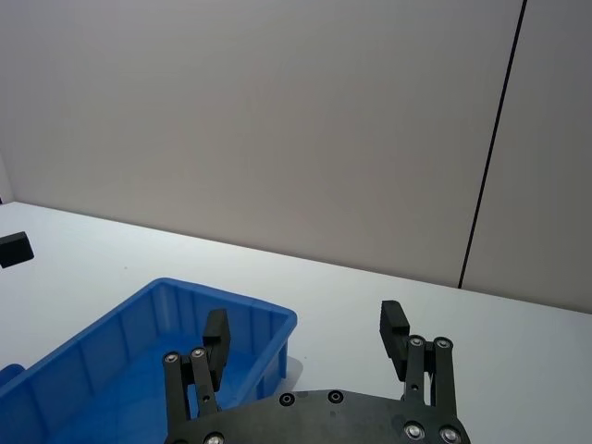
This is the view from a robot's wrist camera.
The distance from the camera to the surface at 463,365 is 15.9 in.
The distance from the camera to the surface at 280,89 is 21.1 in.
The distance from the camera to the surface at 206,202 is 26.1 in.
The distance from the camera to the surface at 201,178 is 25.5 in.
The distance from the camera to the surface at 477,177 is 19.3 in.
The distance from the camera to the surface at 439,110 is 18.6 in.
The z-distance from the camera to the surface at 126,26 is 22.8 in.
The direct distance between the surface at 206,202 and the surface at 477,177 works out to 17.4 in.
